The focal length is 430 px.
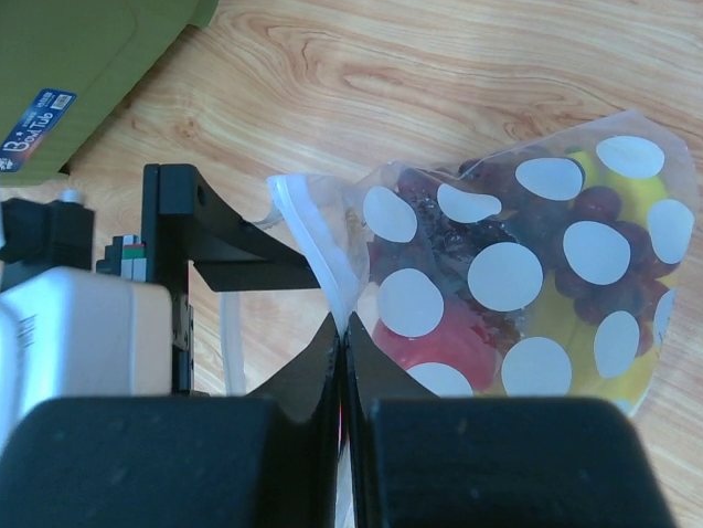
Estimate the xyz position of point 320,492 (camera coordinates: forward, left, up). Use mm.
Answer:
(64, 5, -35)

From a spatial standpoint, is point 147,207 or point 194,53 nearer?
point 147,207

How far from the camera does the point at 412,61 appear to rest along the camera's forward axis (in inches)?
11.71

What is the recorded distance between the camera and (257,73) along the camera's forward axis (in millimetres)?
352

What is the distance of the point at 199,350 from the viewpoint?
1.348 feet

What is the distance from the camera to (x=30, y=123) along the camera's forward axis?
330 millimetres

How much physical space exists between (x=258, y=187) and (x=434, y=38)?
178 mm

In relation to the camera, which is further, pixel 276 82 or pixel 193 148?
pixel 193 148

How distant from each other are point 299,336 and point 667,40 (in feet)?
1.03

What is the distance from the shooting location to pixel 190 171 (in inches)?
5.86

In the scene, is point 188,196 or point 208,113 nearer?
point 188,196

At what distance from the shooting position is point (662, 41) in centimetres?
23.7

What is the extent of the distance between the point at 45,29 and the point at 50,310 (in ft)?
0.94

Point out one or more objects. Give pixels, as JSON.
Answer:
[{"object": "bag", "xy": [530, 275]}]

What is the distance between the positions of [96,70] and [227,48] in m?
0.10

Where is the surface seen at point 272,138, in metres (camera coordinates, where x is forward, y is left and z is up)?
(0.353, 0.066, 0.104)

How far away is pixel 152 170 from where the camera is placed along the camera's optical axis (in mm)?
146

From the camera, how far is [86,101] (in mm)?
346
